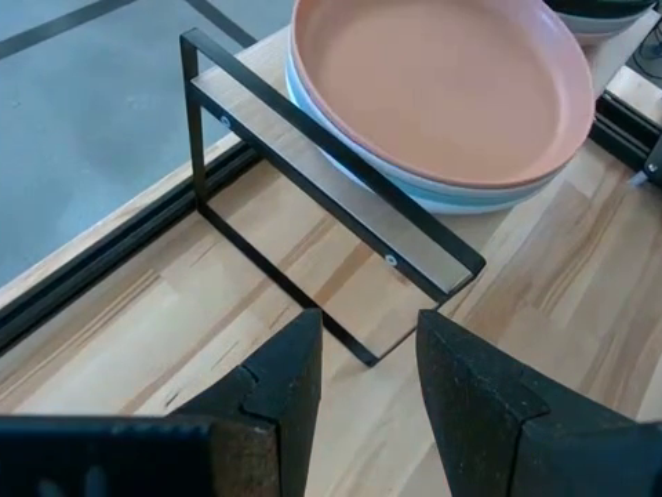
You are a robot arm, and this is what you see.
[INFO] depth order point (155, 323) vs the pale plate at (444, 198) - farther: point (155, 323)
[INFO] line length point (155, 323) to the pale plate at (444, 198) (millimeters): 241
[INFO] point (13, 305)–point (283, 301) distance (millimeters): 194
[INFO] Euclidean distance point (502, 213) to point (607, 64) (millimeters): 209
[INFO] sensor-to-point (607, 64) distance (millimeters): 368
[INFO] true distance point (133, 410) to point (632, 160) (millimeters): 591
